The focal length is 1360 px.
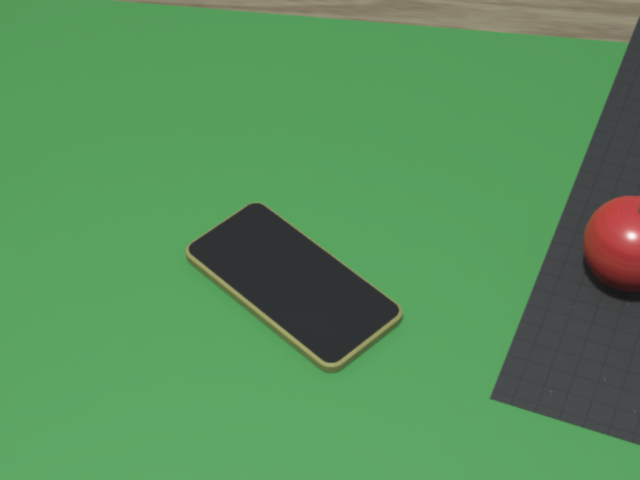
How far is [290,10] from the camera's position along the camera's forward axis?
153.3cm

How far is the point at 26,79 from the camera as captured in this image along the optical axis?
107.5 centimetres

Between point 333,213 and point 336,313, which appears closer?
point 336,313

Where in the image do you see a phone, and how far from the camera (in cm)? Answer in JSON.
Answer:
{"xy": [294, 286], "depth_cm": 91.2}

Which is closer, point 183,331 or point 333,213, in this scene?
point 183,331

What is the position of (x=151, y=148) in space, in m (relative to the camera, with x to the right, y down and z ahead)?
(-0.126, -0.068, 1.019)

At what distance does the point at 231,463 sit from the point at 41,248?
0.227 metres

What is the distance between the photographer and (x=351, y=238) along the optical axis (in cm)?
95.4

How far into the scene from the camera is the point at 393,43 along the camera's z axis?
1102 mm

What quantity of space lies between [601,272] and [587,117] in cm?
18.5

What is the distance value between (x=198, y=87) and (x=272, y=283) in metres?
0.222

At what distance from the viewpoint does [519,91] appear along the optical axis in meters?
1.060

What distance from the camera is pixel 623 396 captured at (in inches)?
33.75

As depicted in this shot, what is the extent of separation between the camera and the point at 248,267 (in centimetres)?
92.5

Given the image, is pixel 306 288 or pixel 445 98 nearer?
pixel 306 288

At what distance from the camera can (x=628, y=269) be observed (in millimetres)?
881

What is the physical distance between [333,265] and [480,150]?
0.540ft

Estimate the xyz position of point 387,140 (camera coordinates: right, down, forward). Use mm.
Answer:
(51, -75, 1023)
